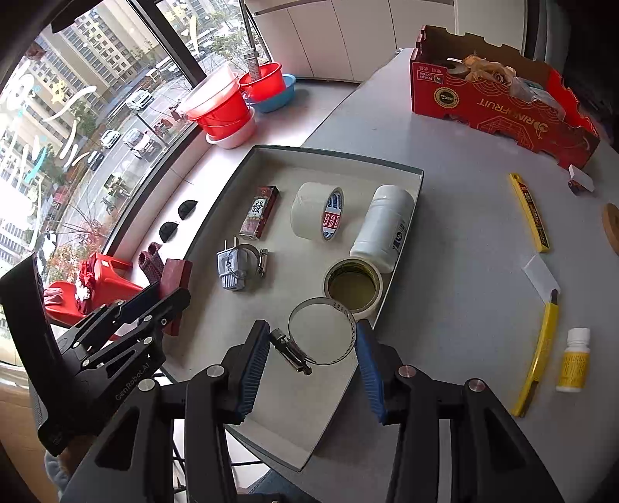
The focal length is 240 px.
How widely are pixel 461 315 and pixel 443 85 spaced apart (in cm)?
27.1

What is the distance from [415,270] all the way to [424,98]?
236mm

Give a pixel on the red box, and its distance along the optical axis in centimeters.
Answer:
(176, 283), 18.2 centimeters

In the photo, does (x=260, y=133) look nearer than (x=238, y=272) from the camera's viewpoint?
No

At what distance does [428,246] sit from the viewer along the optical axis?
8.13 inches

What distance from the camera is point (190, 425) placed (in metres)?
0.049

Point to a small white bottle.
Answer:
[575,360]

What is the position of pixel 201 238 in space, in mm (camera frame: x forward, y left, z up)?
(249, 125, 30)

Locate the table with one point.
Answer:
(445, 163)

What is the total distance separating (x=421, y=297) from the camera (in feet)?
0.636

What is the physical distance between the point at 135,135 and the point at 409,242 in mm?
1566

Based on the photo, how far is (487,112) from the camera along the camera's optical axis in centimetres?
19.6

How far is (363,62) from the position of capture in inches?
35.62

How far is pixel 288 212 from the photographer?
0.255m

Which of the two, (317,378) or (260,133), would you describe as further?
(260,133)

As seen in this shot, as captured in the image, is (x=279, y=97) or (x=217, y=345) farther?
(x=279, y=97)

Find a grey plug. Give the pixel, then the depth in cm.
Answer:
(232, 267), 23.0 cm

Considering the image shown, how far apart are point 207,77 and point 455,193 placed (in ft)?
4.583

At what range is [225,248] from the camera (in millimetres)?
249

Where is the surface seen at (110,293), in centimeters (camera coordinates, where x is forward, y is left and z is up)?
(84.2, 97.9, -13.9)

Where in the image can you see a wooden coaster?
(613,228)

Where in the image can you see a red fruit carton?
(499, 97)

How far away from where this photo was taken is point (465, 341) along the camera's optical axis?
0.169 metres
